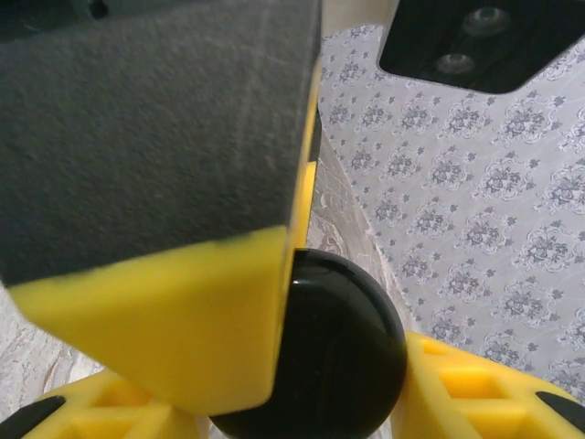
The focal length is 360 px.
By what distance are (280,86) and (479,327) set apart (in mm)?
628

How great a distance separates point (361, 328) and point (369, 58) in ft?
2.379

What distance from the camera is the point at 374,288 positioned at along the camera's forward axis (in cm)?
7.9

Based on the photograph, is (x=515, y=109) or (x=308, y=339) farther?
(x=515, y=109)

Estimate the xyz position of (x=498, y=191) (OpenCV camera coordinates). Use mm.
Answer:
(315, -43, 544)

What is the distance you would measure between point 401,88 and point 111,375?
2.245ft

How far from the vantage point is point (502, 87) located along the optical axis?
0.101m

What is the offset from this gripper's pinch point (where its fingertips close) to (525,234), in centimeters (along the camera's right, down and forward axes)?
(33.9, -1.4, 42.7)

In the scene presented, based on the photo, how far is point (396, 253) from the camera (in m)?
0.666

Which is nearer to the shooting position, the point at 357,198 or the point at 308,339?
the point at 308,339

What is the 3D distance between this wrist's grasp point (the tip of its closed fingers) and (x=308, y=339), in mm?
25

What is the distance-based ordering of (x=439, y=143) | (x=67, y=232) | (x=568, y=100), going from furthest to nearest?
1. (x=439, y=143)
2. (x=568, y=100)
3. (x=67, y=232)

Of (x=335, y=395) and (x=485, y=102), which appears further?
(x=485, y=102)

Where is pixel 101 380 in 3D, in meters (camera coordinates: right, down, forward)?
(-0.038, 0.032, 0.070)

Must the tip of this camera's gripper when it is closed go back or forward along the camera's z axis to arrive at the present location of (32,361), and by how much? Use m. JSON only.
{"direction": "forward", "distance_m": 0.178}

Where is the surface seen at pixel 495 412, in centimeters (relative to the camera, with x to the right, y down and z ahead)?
(3.3, 3.2, 5.8)

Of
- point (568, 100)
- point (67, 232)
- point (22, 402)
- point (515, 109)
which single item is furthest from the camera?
point (515, 109)

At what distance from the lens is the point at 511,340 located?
1.753 ft

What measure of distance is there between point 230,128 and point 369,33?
0.758m

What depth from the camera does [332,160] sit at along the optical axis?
0.715 meters

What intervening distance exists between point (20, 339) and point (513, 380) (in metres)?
0.332

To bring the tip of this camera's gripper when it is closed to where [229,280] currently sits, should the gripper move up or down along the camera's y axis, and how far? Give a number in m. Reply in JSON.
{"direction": "up", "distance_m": 0.027}

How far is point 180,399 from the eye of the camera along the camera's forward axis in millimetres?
64

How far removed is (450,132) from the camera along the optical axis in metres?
0.593

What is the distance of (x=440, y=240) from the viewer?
23.95 inches

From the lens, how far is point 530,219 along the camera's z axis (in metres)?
0.515

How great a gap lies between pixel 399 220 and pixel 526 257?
8.21 inches
